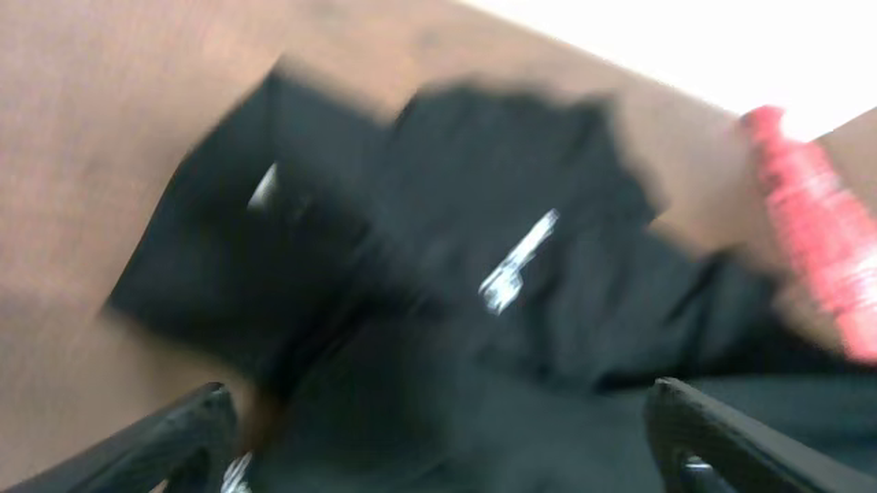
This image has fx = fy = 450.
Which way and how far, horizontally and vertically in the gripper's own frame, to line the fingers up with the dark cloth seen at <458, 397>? right: 0.4 in, down: 4.2 in
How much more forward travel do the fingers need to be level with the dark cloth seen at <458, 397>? about 4.3 in
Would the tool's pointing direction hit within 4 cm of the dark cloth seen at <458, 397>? no
